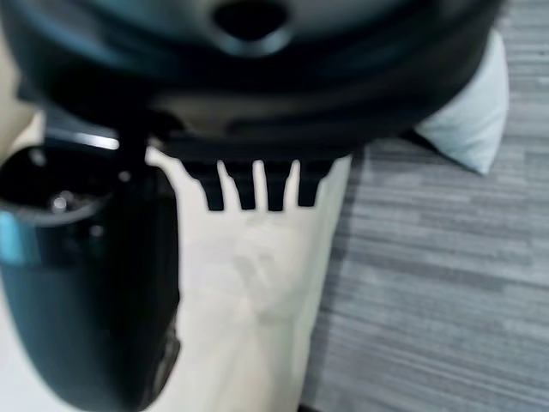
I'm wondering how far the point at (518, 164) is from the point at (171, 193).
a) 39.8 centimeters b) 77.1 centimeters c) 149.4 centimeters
b) 77.1 centimeters
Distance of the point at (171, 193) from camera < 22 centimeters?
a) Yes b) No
a) Yes
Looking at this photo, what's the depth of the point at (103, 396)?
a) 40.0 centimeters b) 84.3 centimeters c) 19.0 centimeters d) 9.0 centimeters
d) 9.0 centimeters
